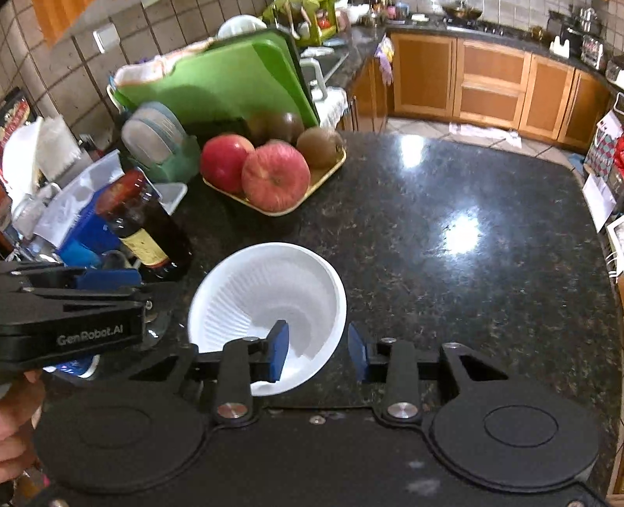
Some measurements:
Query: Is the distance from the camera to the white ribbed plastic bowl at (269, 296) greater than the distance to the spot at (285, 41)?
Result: no
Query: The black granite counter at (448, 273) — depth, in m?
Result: About 0.254 metres.
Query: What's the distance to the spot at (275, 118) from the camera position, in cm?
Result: It's about 37.1 centimetres away.
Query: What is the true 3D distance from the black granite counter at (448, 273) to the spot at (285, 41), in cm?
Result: About 40.8 centimetres apart.
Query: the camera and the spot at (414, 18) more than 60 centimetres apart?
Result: yes
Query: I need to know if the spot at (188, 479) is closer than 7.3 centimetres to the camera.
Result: yes
